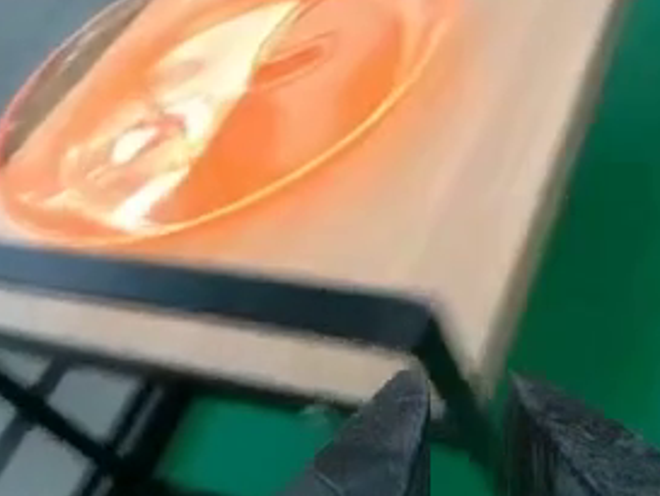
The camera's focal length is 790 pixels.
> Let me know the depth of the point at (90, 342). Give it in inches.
8in
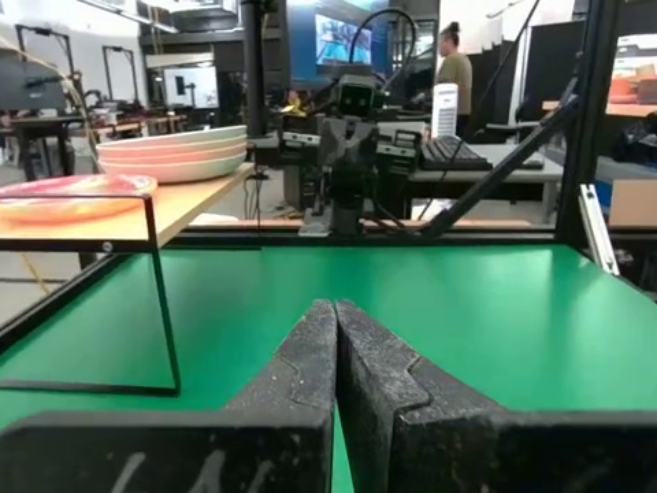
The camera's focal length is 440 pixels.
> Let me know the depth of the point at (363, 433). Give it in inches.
3in
